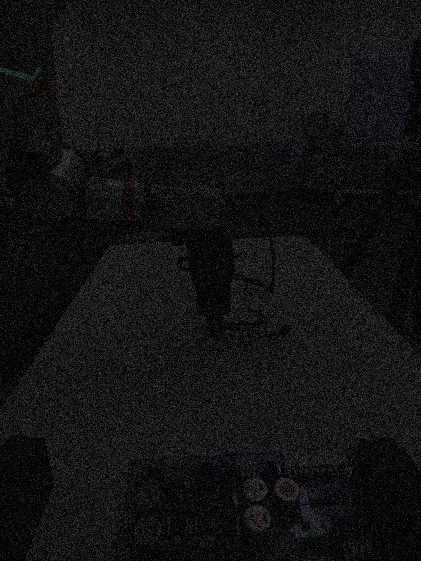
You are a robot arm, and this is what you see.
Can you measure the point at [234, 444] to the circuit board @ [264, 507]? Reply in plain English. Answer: The distance from the point at [234, 444] to the circuit board @ [264, 507] is 0.8 ft.
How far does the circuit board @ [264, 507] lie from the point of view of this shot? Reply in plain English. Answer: The distance between the lens and the circuit board @ [264, 507] is 0.8 ft.
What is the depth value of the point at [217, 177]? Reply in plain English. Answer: Looking through the camera, the point at [217, 177] is about 17.0 ft away.
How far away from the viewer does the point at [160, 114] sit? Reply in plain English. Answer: The point at [160, 114] is at a depth of 15.7 ft.
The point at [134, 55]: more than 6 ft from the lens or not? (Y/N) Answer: Y.
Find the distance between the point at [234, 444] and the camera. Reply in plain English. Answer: Relative to the camera, the point at [234, 444] sits at a depth of 1.5 ft.
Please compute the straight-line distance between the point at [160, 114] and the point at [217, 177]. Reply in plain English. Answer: distance from the point at [160, 114] to the point at [217, 177] is roughly 3.9 ft
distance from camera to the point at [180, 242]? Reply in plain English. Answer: The depth at the point at [180, 242] is 2.0 ft.
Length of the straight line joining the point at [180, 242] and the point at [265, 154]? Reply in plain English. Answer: The estimated distance from the point at [265, 154] to the point at [180, 242] is 16.0 ft.
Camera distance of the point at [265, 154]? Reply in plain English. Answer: The point at [265, 154] lies at roughly 16.6 ft from the camera.
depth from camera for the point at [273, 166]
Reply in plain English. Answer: From the lens, the point at [273, 166] is about 17.0 ft away.
